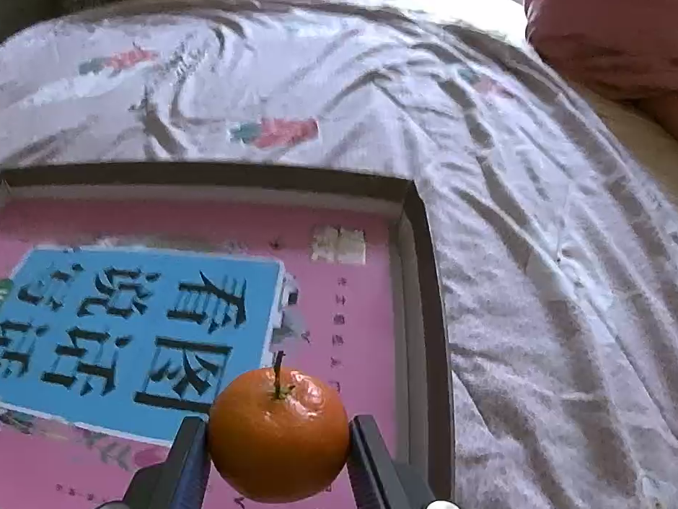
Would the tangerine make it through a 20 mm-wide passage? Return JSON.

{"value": false}

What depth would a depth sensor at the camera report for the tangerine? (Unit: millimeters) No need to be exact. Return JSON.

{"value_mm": 105}

